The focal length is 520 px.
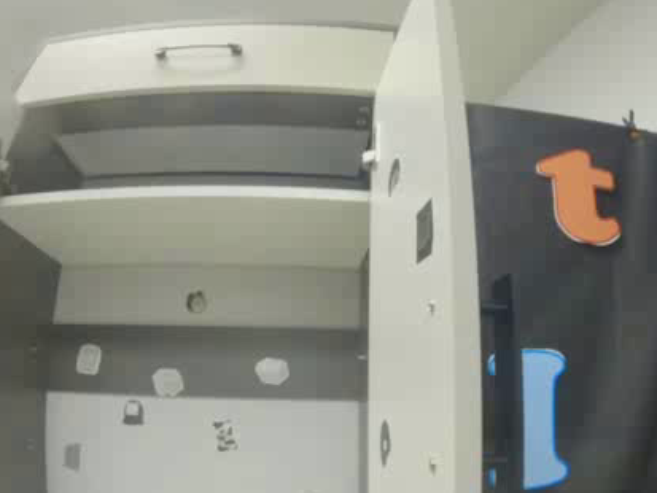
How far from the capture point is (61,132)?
2.164ft

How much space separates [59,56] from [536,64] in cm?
205.7

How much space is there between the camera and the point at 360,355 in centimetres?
75.6

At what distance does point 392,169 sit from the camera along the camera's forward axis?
1.492ft

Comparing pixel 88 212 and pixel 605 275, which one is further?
pixel 605 275

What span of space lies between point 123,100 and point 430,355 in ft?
1.807

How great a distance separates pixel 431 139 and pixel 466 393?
19.1 centimetres

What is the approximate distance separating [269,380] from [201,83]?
0.487m

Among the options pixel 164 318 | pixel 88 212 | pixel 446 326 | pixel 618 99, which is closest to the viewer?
pixel 446 326

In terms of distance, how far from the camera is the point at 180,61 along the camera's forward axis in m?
0.611

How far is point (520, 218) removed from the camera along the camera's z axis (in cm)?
105.0

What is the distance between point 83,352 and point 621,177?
1.201 metres

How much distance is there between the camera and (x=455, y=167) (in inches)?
11.18

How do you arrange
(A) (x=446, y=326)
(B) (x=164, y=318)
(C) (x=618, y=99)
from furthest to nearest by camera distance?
(C) (x=618, y=99)
(B) (x=164, y=318)
(A) (x=446, y=326)

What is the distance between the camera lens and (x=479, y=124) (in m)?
1.173

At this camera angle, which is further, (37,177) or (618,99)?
(618,99)

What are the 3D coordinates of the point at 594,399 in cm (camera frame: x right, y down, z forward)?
(53.7, 33.0, 87.9)

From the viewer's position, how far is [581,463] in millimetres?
825

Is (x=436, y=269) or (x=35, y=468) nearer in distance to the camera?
(x=436, y=269)

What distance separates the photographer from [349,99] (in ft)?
2.065

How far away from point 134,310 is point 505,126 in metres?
0.939

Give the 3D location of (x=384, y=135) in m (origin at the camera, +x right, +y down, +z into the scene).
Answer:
(0.054, -0.132, 0.518)

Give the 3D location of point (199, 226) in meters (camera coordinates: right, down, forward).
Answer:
(-0.168, -0.035, 0.657)
